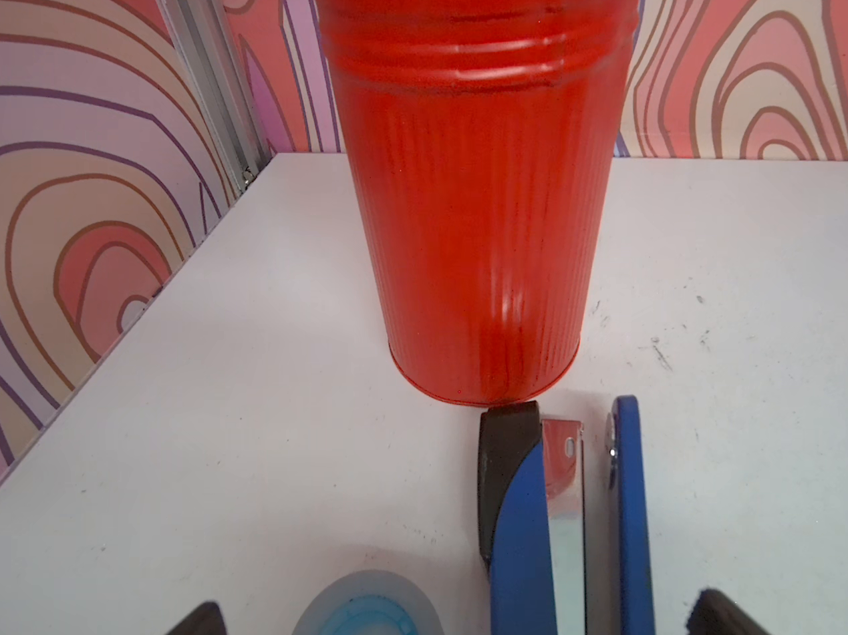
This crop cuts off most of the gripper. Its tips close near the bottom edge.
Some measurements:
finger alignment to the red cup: right: 1cm, up: 10cm
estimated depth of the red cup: 12cm
